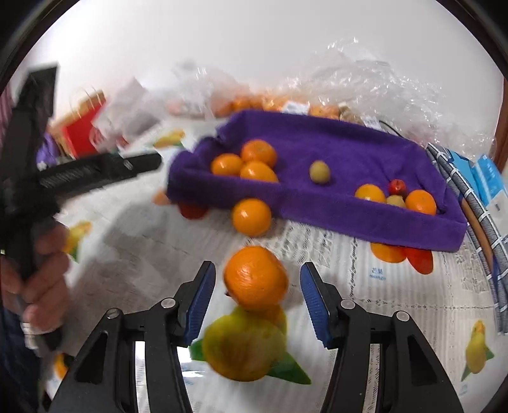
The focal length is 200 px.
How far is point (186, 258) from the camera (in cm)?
15.7
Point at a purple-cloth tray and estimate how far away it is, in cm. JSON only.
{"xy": [317, 203], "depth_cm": 15.9}
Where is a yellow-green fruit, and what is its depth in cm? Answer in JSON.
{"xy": [319, 171], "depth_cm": 20.0}
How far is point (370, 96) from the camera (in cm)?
31.4
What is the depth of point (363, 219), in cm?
15.3
